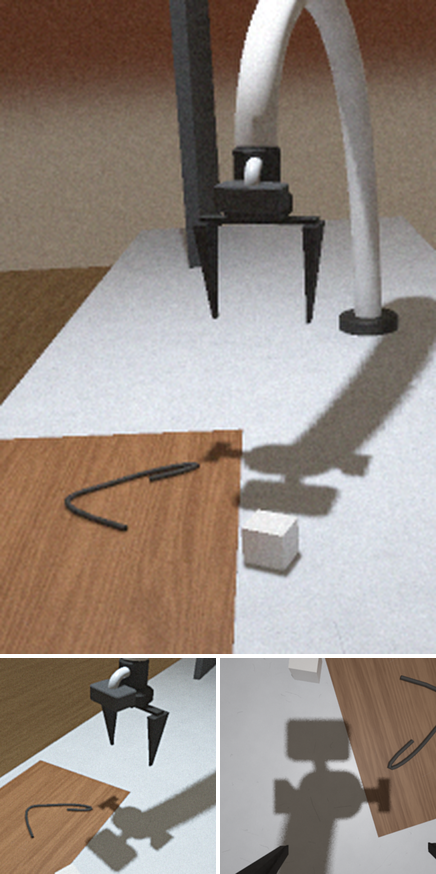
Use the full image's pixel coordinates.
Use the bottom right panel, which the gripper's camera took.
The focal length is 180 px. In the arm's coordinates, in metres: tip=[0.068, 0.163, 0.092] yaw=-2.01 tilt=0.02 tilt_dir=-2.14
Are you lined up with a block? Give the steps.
Block: at (306, 669)
Where the gripper would land: (348, 802)
Offset right in the picture ≈ -0.056 m
Offset up in the picture ≈ 0.179 m
Picture right, in the arm's axes = (cos(yaw), sin(yaw)) = (cos(-2.01), sin(-2.01)) = (-0.425, -0.905)
Picture up, in the arm's axes = (-sin(yaw), cos(yaw)) = (0.905, -0.425)
Move = offset right · picture right + offset up · picture up = -0.056 · (-0.425, -0.905) + 0.179 · (0.905, -0.425) = (0.186, -0.025) m
New position = tip + move = (0.068, 0.163) + (0.186, -0.025) = (0.254, 0.138) m
Distance to move = √(0.186² + (-0.025)²) = 0.188 m
Lined up (within 0.02 m)? 0.188 ≥ 0.02, so no
